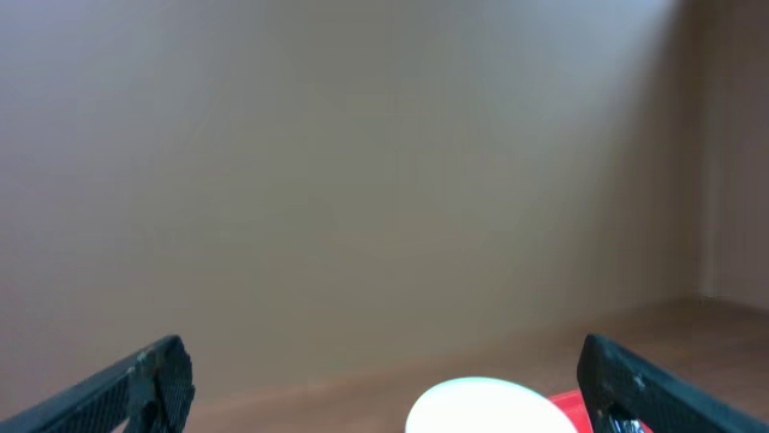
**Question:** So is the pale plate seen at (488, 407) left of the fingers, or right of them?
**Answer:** right

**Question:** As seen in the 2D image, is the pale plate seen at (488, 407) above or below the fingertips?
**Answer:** below

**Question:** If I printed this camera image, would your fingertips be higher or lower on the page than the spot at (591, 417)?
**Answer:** higher

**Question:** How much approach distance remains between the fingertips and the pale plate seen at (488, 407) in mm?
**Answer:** approximately 255 mm

